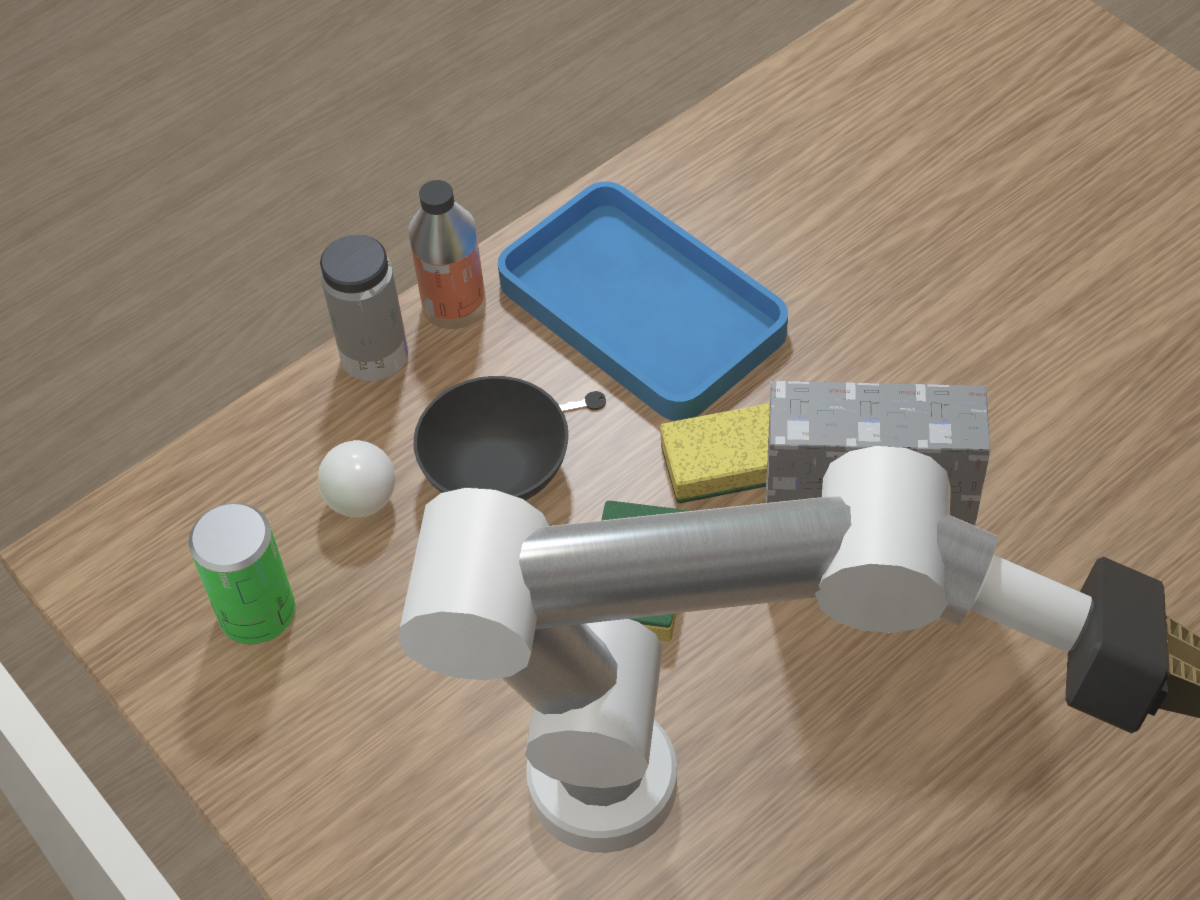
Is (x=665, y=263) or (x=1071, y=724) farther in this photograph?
(x=665, y=263)

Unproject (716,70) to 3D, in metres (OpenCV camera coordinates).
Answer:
(0.200, -0.653, 3.342)

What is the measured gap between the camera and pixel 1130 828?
150.0cm

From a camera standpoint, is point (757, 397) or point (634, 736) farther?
point (757, 397)

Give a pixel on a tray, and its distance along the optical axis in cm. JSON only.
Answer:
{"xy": [643, 300], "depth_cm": 182.8}

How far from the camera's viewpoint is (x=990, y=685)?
157.8 cm

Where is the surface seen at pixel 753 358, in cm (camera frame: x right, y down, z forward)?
(13.9, -8.3, 176.4)

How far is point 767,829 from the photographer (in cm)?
151.3

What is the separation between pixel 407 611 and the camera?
127.5cm

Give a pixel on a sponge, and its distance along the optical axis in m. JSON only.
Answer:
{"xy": [717, 453], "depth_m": 1.687}

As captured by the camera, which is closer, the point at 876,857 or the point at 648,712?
the point at 648,712

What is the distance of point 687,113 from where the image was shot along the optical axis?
1.973m

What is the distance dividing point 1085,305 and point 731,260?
0.332m

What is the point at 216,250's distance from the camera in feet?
10.339

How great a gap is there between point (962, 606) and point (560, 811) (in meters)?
0.367

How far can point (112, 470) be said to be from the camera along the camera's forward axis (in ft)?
9.523

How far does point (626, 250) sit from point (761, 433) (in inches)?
10.64

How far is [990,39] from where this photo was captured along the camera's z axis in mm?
2016

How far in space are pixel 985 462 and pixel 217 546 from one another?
0.604m
